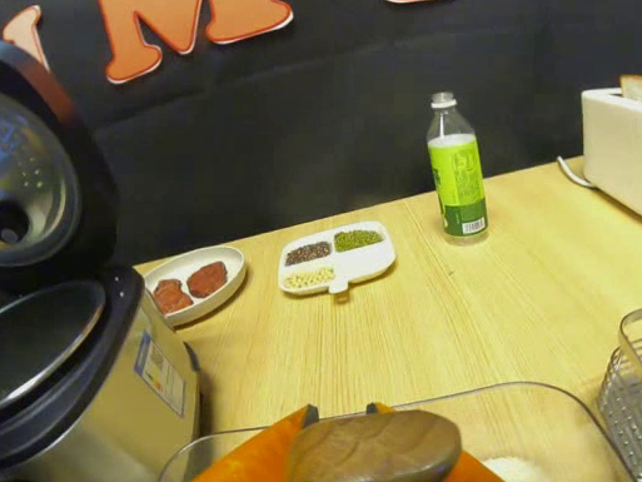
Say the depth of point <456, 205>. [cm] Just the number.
47.1

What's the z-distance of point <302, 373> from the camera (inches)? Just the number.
14.3

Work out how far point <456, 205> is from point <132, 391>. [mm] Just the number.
416

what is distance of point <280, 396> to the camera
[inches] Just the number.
13.4

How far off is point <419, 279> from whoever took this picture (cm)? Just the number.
45.6

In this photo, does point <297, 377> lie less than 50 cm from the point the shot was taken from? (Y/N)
Y

